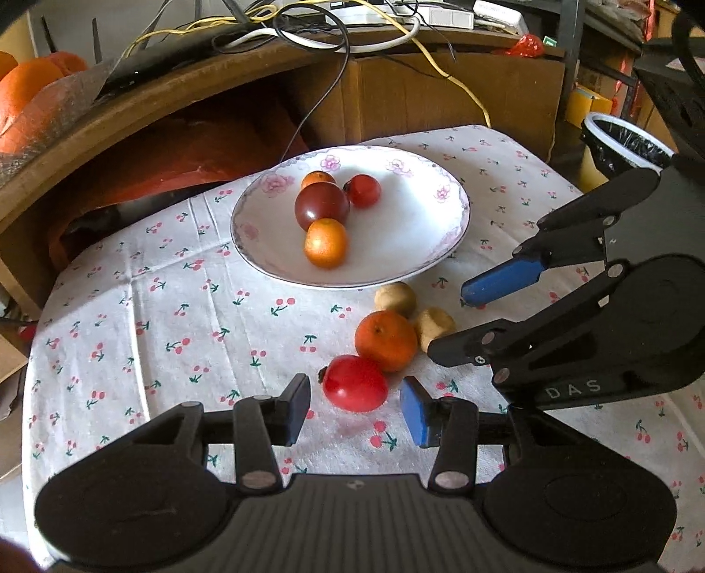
Measure the straight-line distance from the surface at (142, 435) to the surface at (358, 232). Give it in centimetres. A rough figure will do. Close to 22 cm.
Work out how far the surface at (469, 386) is from the camera's viewpoint. Give it in centimetres. A rough figure will do. About 18 cm from the camera.
What's the z-distance of the surface at (140, 185) from the camera? Give it in centimetres. A rough figure will do. The depth is 27 cm.
closer one? the surface at (412, 58) / the surface at (238, 61) The surface at (238, 61), I think.
Find the distance between the surface at (102, 478) and the camera. Give it in centimetres. A rough figure will do. Somewhere near 5 cm.
Find the distance between the surface at (142, 435) and the camera. Give it in centimetres. A rough figure will do. About 7 cm from the camera.
